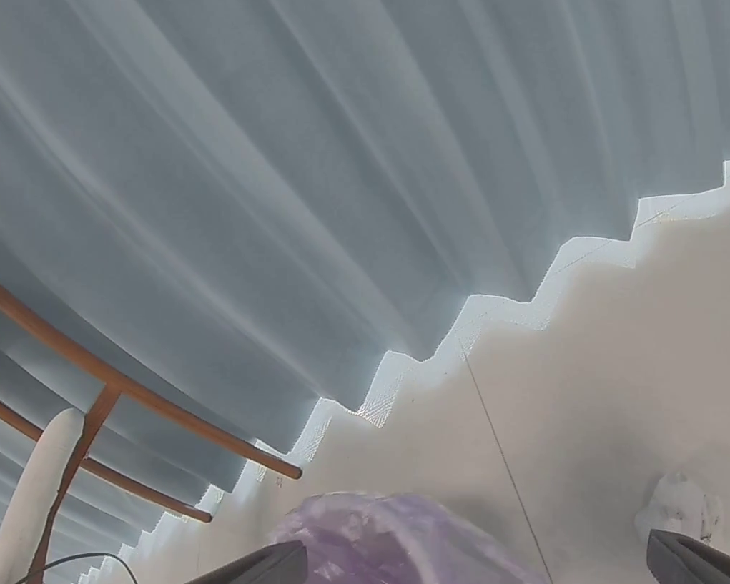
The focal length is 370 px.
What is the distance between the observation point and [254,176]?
48.7cm

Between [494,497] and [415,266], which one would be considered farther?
[415,266]

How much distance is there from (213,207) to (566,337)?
0.56 meters

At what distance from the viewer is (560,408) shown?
43.6 cm

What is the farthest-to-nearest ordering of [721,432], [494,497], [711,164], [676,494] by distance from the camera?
[711,164] → [494,497] → [721,432] → [676,494]

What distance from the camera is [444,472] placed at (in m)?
0.49

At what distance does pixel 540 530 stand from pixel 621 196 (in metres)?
0.53

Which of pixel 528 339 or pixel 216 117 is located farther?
pixel 528 339

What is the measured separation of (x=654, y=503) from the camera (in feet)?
0.81

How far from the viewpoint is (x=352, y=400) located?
0.68 metres

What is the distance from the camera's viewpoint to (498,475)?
43.0cm

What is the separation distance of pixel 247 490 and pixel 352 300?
0.53m

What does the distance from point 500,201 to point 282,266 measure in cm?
34.5

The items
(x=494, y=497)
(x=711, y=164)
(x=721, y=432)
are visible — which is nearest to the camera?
(x=721, y=432)

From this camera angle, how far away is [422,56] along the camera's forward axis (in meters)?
0.41

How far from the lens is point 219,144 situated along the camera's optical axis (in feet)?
1.57

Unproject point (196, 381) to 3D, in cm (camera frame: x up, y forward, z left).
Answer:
(-14.5, 64.6, 30.5)

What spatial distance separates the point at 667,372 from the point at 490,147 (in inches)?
15.46

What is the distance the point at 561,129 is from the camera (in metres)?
0.49

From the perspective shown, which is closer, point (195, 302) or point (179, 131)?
point (179, 131)

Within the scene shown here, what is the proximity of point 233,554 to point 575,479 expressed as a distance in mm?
717

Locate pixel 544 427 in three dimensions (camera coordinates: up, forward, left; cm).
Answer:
(-18.1, 43.4, -23.8)

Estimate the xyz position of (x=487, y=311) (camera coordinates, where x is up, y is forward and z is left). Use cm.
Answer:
(-3.2, 65.9, -22.3)
